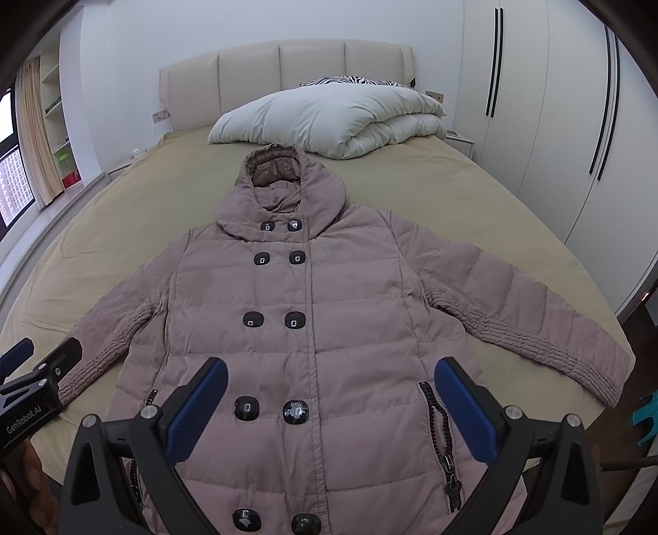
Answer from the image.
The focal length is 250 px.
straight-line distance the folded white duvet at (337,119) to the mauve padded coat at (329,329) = 68 cm
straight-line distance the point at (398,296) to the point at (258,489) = 29 cm
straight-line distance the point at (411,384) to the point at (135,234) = 70 cm
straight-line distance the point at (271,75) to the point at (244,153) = 99 cm
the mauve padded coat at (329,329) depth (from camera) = 31 cm
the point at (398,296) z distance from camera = 33 cm
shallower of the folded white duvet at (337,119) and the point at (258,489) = The point at (258,489)
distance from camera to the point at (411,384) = 26 cm
